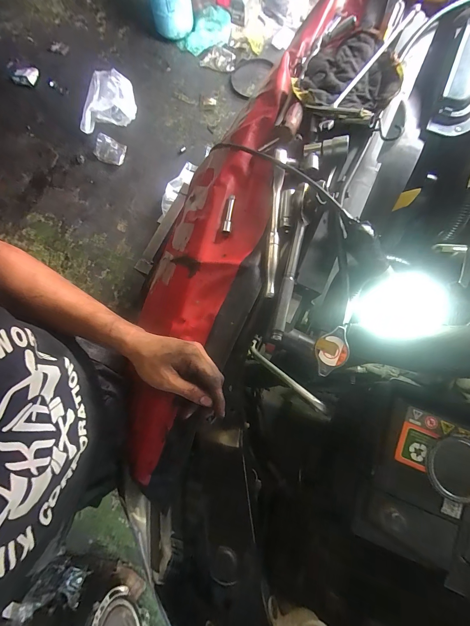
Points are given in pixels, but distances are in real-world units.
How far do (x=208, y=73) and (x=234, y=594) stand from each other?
6.847 feet

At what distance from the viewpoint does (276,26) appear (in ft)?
5.266

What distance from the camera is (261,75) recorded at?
1536mm

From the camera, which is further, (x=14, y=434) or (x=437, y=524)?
(x=437, y=524)

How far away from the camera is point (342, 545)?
0.449 m

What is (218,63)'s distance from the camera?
1.568 meters

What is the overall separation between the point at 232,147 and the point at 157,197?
114.4cm

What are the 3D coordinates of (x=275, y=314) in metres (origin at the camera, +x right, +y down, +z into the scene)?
(0.057, 0.003, 0.399)

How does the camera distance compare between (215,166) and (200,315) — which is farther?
(215,166)

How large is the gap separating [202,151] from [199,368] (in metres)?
1.547

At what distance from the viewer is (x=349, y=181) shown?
1.401 feet

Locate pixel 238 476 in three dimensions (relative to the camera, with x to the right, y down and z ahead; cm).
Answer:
(0.4, 23.6, 41.7)

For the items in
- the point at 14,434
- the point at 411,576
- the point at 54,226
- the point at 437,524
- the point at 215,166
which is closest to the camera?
the point at 14,434

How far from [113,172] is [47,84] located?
0.582m

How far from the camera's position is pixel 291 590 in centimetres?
40.6

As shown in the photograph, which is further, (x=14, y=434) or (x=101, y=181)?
(x=101, y=181)

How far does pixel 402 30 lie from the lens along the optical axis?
507 millimetres

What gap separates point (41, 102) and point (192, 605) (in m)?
2.173

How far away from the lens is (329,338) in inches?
14.40

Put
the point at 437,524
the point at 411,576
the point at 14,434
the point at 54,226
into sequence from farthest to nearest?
the point at 54,226, the point at 411,576, the point at 437,524, the point at 14,434

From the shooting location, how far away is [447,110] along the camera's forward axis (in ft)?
1.472

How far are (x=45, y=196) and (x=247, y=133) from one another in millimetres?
1515

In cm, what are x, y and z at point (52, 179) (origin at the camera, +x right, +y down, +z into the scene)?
(-98.2, -71.9, 155.2)
